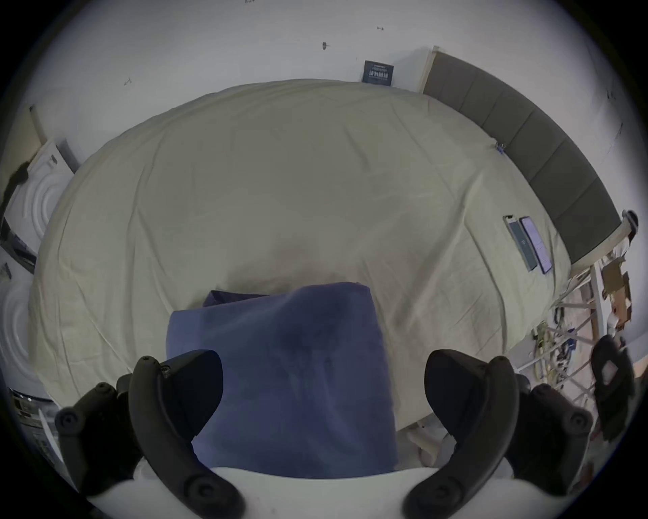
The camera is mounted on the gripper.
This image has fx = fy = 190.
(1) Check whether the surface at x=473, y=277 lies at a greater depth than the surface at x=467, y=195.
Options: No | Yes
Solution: No
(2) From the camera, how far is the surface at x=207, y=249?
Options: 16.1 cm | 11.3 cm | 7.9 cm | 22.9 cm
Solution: 22.9 cm
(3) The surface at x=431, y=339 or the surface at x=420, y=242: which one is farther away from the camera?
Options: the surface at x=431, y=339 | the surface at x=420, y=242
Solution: the surface at x=420, y=242
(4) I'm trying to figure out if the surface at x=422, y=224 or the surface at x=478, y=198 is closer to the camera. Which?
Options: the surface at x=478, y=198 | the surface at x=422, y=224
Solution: the surface at x=422, y=224
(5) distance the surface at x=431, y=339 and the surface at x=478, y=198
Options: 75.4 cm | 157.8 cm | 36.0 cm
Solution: 36.0 cm
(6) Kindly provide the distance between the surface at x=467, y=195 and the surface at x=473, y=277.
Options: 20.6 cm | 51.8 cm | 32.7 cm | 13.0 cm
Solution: 20.6 cm
